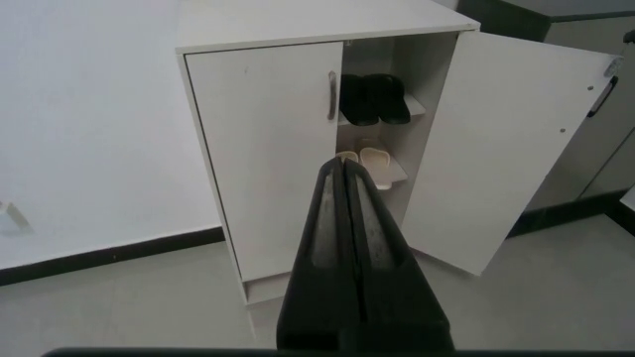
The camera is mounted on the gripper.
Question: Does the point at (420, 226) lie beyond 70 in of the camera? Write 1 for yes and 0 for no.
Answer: 0

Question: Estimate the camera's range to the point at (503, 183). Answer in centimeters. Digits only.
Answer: 60.2

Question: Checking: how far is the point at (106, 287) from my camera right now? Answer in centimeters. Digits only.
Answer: 85.7

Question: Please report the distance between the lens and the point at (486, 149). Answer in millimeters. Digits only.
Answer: 580

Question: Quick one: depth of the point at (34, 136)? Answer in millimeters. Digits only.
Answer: 638

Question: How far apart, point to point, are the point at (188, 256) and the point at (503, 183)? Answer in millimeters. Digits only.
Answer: 812

